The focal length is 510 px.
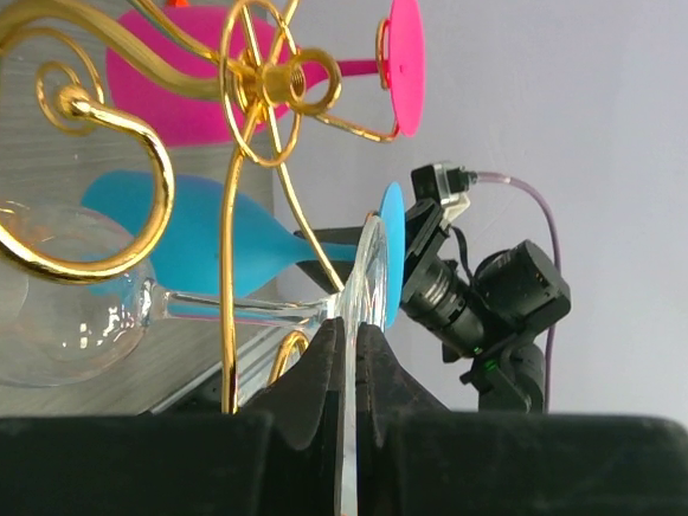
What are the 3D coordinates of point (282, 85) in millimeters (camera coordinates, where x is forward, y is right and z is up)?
(171, -20, 57)

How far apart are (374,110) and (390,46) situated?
1.860 feet

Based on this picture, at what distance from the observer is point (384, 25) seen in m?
0.25

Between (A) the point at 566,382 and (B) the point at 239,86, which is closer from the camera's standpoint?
(B) the point at 239,86

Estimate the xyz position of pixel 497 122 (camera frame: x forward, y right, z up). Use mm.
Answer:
(735, 223, 196)

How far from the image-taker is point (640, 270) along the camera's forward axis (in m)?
0.71

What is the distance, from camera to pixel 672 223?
683 millimetres

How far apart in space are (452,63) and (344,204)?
27.5cm

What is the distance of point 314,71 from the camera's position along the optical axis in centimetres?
28.7

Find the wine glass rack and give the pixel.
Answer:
(262, 81)

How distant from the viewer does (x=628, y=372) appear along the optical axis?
75.1cm

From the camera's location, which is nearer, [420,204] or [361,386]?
[361,386]

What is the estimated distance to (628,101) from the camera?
667 millimetres

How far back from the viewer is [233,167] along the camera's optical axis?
168mm

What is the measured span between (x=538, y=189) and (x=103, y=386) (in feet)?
2.02

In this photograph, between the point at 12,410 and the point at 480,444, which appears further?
the point at 12,410

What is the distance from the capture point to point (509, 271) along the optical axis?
1.439 ft

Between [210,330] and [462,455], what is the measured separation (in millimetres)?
706
